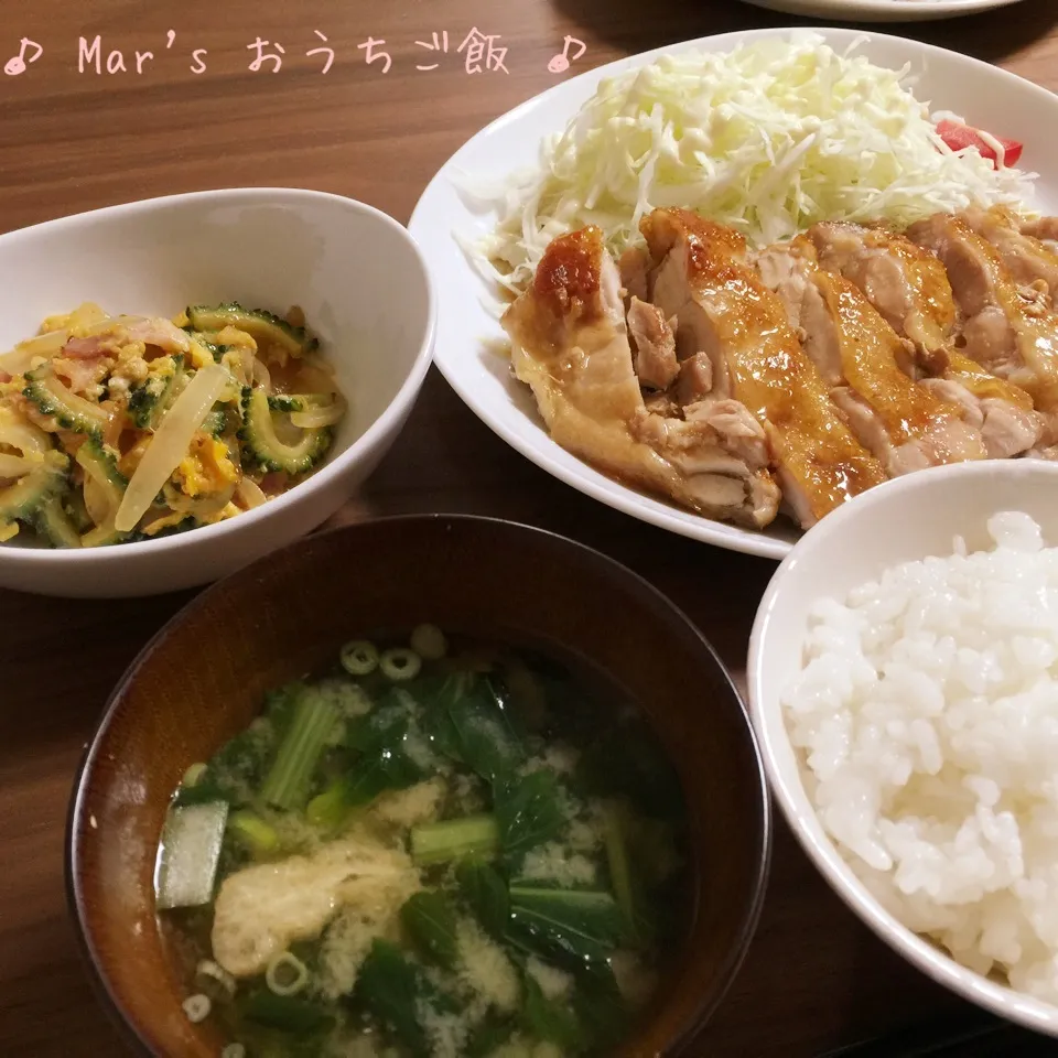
Is the glazed chicken skin at x=755, y=359 or the shredded cabbage the nearer one?
glazed chicken skin
What's the physical length of the shredded cabbage (centimetres)? Leave out the unit.
14.3
What width must the gripper clear to close on the sliced onion at x=170, y=443 (centimetres)? Leave out the unit.
0.7
